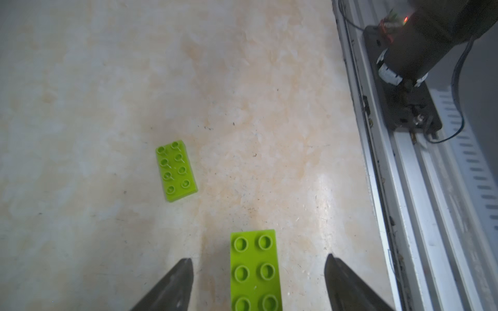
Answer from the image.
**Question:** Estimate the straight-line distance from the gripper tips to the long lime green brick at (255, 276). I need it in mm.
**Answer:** 16 millimetres

